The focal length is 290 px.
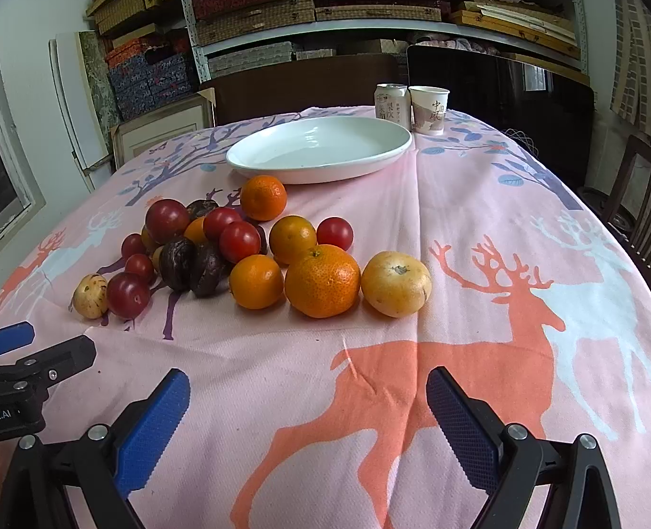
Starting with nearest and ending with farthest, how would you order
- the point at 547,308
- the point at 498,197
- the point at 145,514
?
the point at 145,514, the point at 547,308, the point at 498,197

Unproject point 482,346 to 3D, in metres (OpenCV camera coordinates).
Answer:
(0.095, 0.047, 0.153)

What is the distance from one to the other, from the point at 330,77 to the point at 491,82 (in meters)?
1.87

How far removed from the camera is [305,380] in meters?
0.15

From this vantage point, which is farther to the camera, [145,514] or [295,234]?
[295,234]

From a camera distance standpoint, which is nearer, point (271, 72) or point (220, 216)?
point (220, 216)

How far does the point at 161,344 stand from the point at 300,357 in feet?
0.33

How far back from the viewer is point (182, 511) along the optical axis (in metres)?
0.09

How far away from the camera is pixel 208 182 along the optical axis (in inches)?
15.20

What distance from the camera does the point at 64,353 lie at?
0.10m

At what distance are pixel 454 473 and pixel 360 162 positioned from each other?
0.28 meters

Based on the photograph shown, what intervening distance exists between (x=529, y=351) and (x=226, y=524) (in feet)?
0.62

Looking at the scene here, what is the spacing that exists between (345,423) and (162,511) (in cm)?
10.7

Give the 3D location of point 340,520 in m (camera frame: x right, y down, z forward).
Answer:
(0.008, 0.107, 0.088)

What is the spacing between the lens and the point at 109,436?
5.4 cm

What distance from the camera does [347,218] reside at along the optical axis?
0.889 feet

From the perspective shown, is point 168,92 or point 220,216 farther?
point 168,92

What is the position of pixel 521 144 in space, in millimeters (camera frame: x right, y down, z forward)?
(874, -547, 1011)

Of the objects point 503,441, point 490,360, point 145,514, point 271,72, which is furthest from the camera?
point 271,72

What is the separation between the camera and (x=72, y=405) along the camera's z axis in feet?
0.44

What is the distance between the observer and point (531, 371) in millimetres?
133

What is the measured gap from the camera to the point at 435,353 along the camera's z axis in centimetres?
15.4

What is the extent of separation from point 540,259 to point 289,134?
1.363 feet
